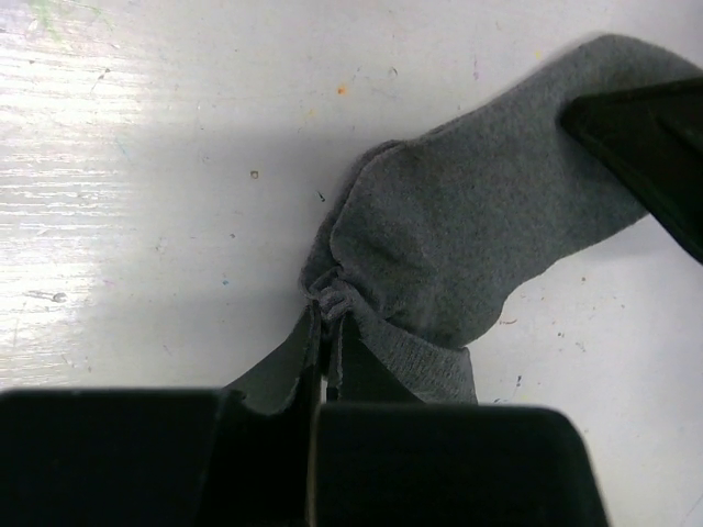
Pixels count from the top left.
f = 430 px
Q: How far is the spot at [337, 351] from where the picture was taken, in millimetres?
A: approx. 101mm
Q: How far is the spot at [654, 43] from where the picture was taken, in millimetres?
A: approx. 201mm
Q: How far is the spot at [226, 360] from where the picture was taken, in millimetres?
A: approx. 165mm
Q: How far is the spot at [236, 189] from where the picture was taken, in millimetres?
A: approx. 150mm
